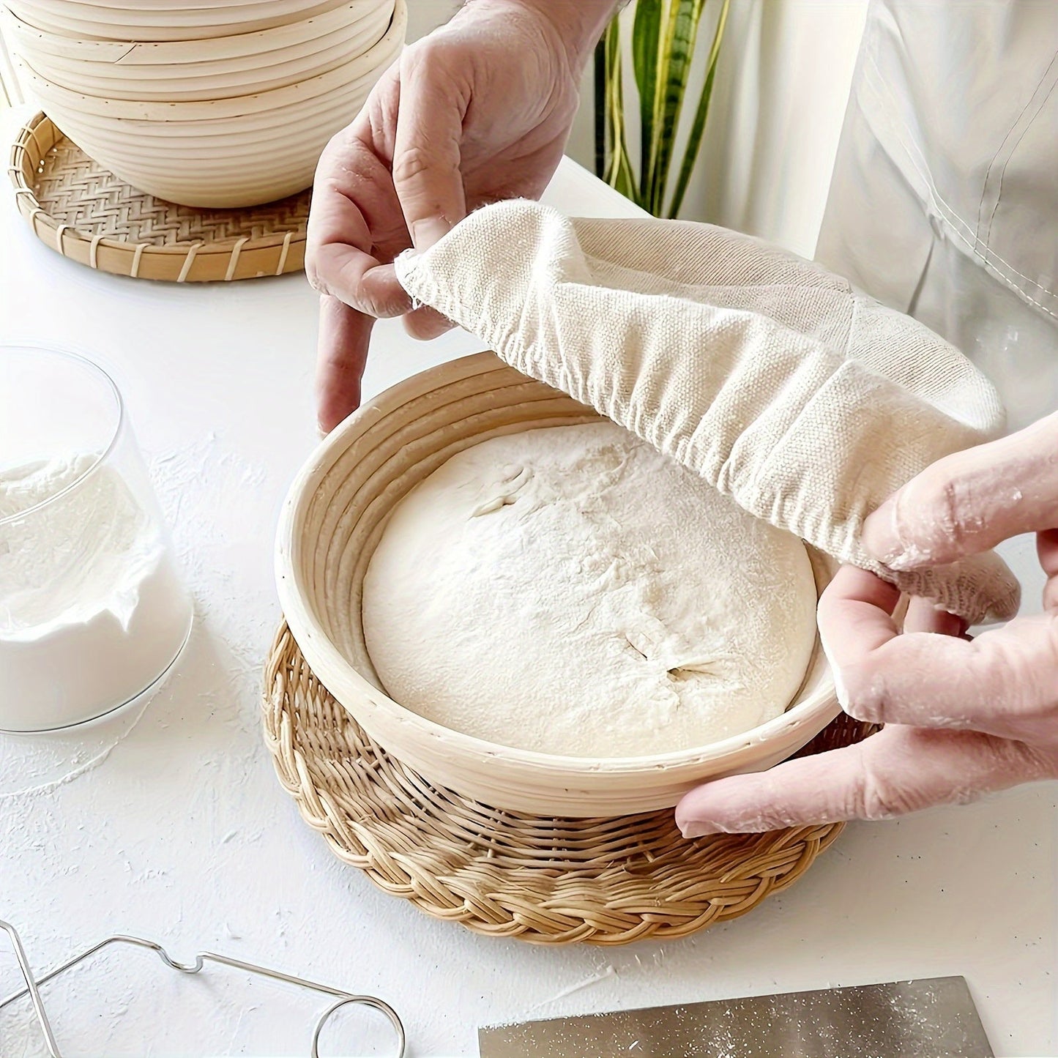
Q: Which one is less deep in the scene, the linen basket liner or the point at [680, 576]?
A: The linen basket liner.
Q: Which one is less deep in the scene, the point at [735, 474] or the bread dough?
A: The point at [735, 474].
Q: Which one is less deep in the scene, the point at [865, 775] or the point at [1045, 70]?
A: The point at [865, 775].
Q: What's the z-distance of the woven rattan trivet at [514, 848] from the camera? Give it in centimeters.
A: 55.5 cm.
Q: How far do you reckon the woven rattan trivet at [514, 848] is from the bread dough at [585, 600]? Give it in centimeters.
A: 9.5 cm.
